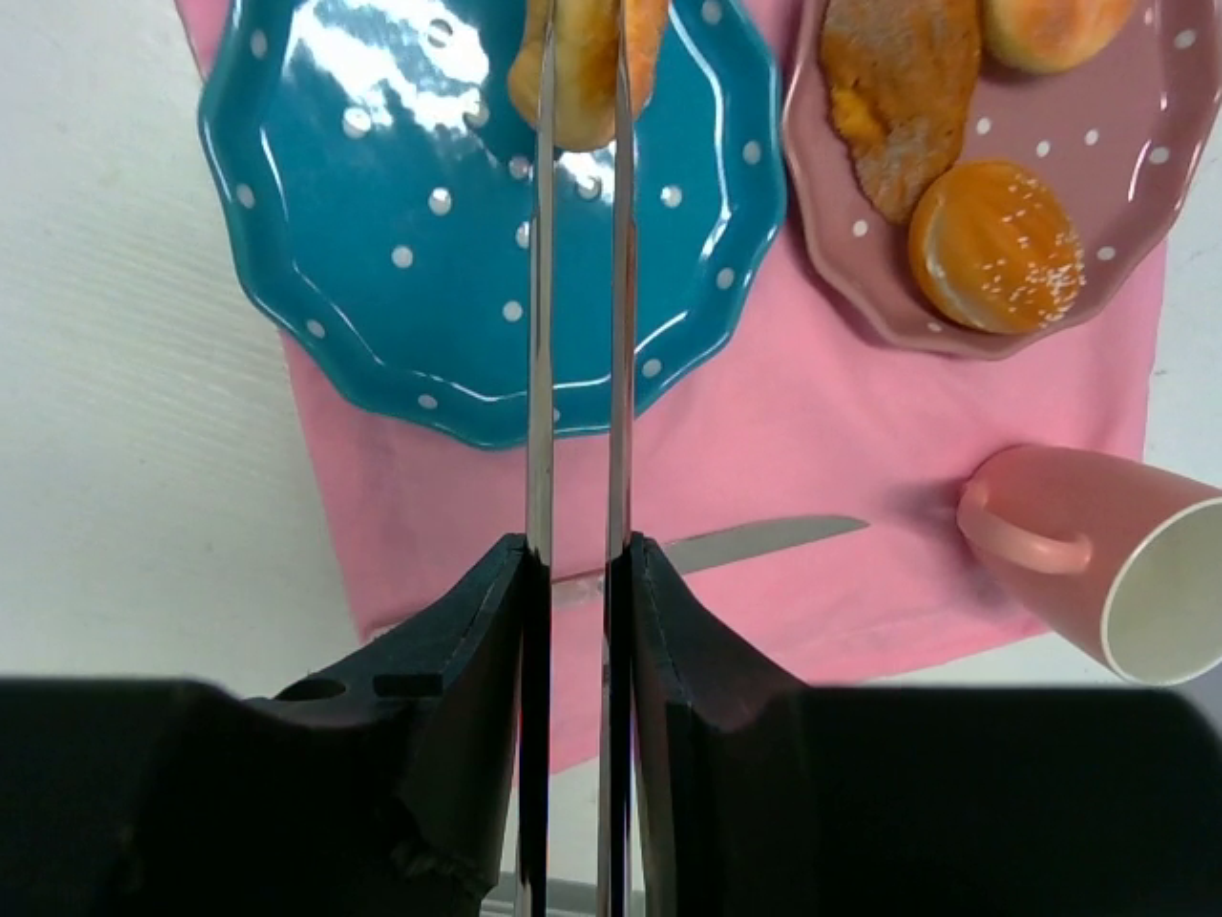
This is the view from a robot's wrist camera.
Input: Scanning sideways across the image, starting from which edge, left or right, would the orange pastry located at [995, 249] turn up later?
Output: Left
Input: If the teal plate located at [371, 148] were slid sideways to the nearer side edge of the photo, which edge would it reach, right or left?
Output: Left
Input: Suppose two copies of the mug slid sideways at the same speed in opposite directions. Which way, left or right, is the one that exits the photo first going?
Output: Right
